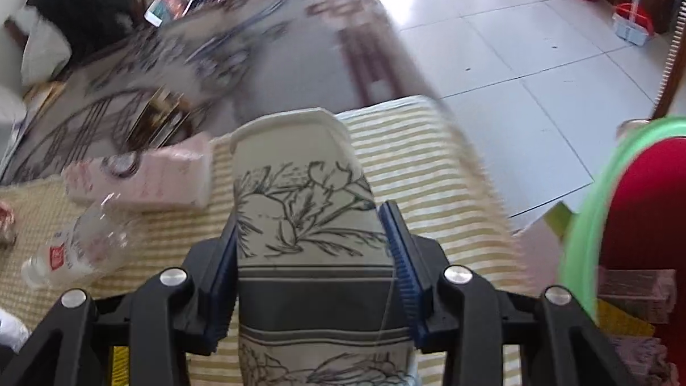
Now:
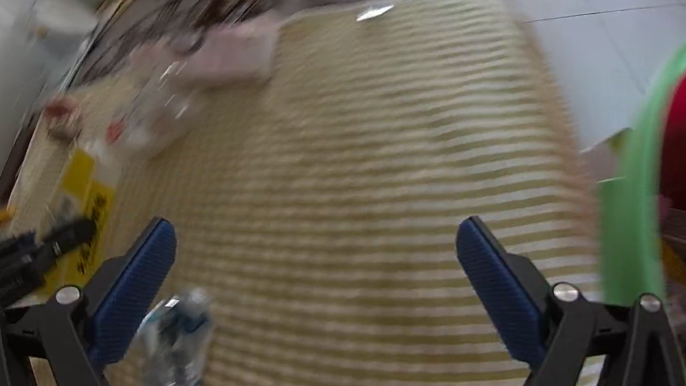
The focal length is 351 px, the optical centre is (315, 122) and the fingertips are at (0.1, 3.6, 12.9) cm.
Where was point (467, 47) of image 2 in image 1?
[407, 169]
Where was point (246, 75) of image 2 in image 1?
[184, 205]
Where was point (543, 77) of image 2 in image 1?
[485, 191]
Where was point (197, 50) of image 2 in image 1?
[133, 174]
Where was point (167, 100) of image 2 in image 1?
[107, 234]
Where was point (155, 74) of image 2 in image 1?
[93, 199]
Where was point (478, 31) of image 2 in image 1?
[417, 151]
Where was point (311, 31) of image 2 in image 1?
[246, 153]
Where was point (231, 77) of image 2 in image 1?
[169, 205]
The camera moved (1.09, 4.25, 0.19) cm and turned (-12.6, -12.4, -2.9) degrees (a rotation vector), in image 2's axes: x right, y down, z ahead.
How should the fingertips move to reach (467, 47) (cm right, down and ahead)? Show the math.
Match in image 1: (407, 169)
Lens distortion: too large to triangulate
Depth ≈ 24.7 cm
Right of the camera ≈ 11.6 cm
Down from the camera ≈ -5.7 cm
Offset = (right, down, depth) − fingertips = (11.6, -5.7, 24.7) − (0.1, 3.6, 12.9) = (11.5, -9.3, 11.8) cm
Between the fingers? no
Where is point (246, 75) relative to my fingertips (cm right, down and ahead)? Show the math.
Match in image 1: (184, 205)
Lens distortion: too large to triangulate
Depth ≈ 30.7 cm
Right of the camera ≈ -6.2 cm
Down from the camera ≈ -4.2 cm
Offset = (right, down, depth) − fingertips = (-6.2, -4.2, 30.7) − (0.1, 3.6, 12.9) = (-6.3, -7.8, 17.8) cm
Between the fingers? no
